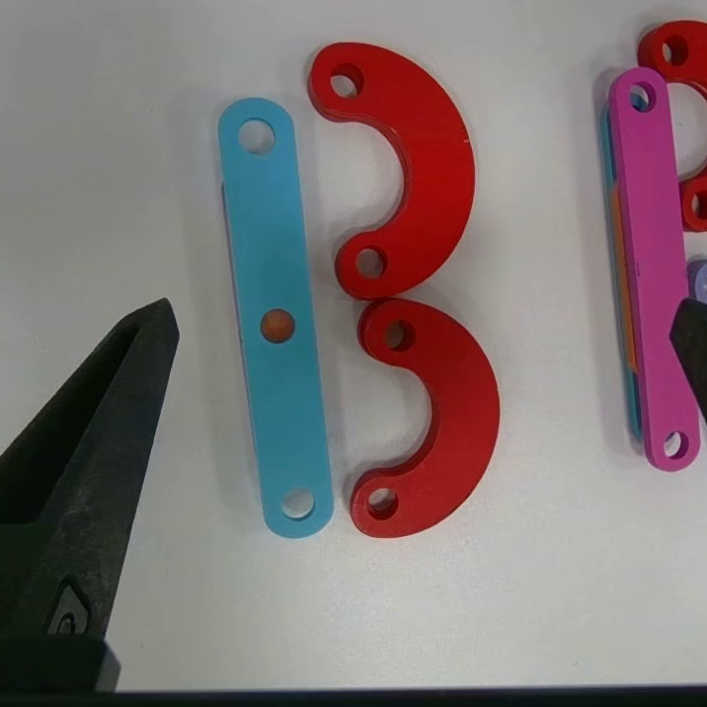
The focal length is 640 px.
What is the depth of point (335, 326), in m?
0.189
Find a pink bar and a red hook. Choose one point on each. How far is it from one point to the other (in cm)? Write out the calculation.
Pink bar: at (638, 127), depth: about 19.9 cm
Red hook: at (401, 103), depth: about 18.2 cm
Offset across the image: about 7.5 cm
Depth offset = 19.9 - 18.2 = 1.7 cm
Straight-line distance = sqrt(offset across the image^2 + depth offset^2) = sqrt(7.5^2 + 1.7^2) = 7.7 cm
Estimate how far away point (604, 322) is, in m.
0.213
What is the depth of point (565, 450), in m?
0.213
